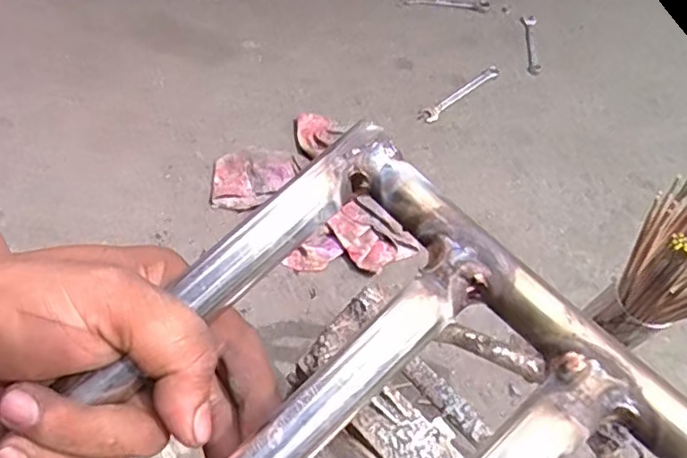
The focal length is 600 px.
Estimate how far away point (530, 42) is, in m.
1.20
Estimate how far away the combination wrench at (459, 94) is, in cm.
110.7
